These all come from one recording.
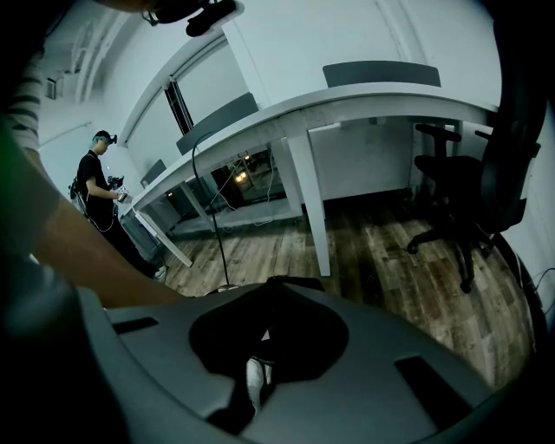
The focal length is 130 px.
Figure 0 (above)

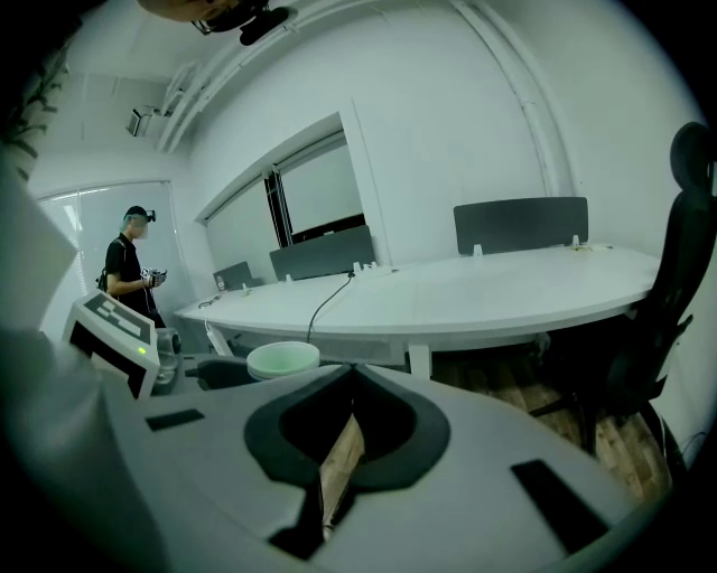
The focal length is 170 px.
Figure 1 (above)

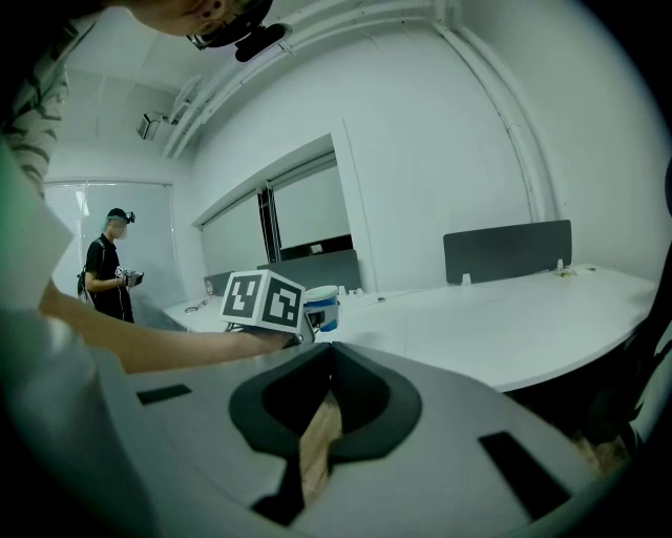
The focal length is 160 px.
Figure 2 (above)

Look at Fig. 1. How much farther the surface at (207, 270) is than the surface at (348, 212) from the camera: 571 mm.
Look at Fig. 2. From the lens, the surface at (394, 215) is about 798 mm away.
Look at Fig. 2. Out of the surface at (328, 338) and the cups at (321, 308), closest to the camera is the cups at (321, 308).
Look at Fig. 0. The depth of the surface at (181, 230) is 1813 mm.
